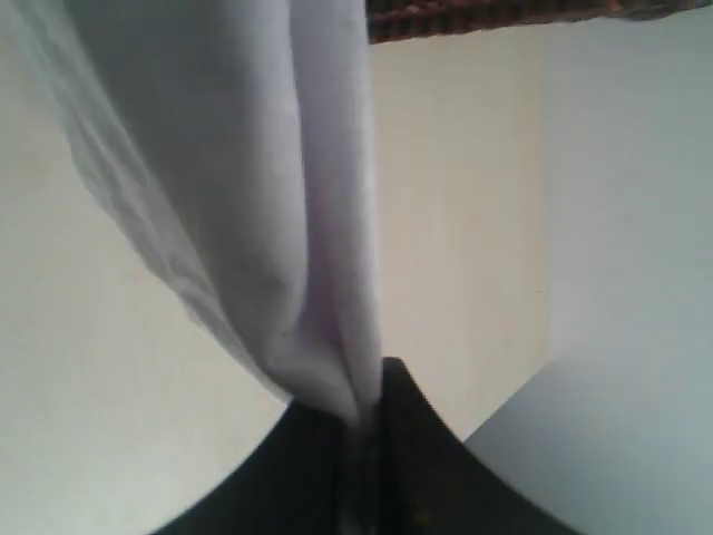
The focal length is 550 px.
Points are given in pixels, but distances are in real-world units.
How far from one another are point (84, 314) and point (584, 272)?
1.666 feet

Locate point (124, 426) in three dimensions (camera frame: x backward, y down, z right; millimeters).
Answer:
(-355, 115, -148)

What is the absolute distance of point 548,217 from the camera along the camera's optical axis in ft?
2.049

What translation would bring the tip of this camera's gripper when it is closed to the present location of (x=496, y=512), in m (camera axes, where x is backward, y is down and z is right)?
(0.055, -0.001, 0.017)

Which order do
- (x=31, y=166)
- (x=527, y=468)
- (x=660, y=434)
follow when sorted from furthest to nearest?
(x=527, y=468)
(x=660, y=434)
(x=31, y=166)

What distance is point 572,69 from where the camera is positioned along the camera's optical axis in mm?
541

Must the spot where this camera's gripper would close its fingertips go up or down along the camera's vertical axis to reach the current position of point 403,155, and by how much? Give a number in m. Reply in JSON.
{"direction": "up", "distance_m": 0.112}

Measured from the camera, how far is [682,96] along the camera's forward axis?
0.477m

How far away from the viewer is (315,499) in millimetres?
68

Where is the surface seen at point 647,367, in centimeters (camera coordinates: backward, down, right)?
(-60.3, 13.1, 31.8)

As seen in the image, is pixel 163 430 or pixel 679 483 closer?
pixel 163 430

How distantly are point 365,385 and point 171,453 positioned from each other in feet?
1.081

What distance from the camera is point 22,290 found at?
300 mm

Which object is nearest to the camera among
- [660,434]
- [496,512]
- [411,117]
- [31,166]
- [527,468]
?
[496,512]

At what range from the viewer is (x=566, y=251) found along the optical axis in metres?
0.624

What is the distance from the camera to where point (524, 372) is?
2.307 ft

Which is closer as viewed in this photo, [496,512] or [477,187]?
[496,512]

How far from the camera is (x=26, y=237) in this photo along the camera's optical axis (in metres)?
0.296

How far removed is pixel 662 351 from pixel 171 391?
49.4 cm

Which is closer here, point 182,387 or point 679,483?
point 182,387

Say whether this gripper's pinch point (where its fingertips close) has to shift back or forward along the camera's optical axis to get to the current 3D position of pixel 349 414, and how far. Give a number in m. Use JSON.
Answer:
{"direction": "back", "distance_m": 0.028}

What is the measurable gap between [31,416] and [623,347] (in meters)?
0.568

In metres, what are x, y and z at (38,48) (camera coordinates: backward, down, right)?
(-0.278, -0.099, -0.158)

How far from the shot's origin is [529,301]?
677mm

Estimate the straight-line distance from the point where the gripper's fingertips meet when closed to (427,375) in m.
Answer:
0.463

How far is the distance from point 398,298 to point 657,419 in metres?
0.346

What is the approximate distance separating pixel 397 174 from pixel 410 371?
20.0 cm
